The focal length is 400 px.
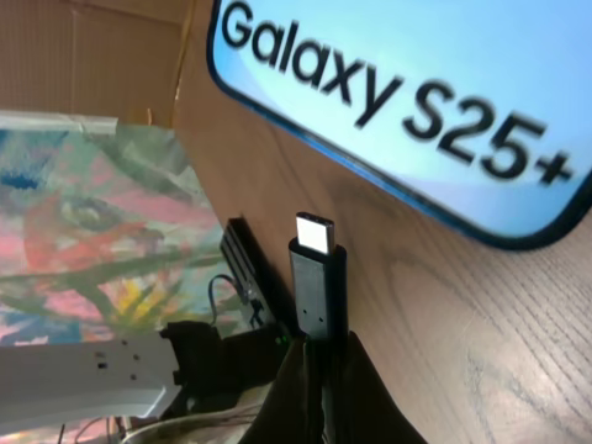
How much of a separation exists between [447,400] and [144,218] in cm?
87.0

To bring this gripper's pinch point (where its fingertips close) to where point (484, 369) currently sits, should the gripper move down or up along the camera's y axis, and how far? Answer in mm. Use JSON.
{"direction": "down", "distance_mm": 74}

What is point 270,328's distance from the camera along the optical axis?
0.476 meters

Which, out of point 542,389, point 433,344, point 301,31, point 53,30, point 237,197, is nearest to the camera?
point 301,31

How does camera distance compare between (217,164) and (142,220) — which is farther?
(142,220)

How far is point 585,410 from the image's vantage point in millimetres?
233

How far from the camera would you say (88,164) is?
33.28 inches

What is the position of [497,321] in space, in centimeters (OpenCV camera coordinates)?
(14.2, 7.0, 27.6)

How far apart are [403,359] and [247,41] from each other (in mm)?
335

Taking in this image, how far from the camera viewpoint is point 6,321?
41.10 inches

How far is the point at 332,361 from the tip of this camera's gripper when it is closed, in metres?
0.009

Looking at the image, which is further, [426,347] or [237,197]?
[237,197]

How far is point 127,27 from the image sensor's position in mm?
692

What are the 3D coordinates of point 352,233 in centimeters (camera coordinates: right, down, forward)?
(5.7, 1.2, 39.9)

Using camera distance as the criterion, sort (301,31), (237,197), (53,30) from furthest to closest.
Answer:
(53,30) → (237,197) → (301,31)

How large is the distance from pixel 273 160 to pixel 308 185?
3.29 inches

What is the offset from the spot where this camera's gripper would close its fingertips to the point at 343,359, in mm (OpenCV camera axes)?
(7, -5, -9)

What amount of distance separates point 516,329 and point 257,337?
28.2 cm

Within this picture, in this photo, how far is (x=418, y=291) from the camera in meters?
0.333

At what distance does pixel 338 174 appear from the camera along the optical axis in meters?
0.410

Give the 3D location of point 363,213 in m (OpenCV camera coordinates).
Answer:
(0.065, -0.008, 0.383)

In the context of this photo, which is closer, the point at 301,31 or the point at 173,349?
the point at 301,31

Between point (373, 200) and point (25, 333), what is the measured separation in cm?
113.1

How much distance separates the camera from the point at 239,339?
45.2 centimetres

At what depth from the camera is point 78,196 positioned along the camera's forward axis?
2.909 feet

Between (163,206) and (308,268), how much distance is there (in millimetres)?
983

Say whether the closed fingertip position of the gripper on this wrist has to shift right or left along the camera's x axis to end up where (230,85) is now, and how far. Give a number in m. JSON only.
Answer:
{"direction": "left", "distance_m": 0.017}
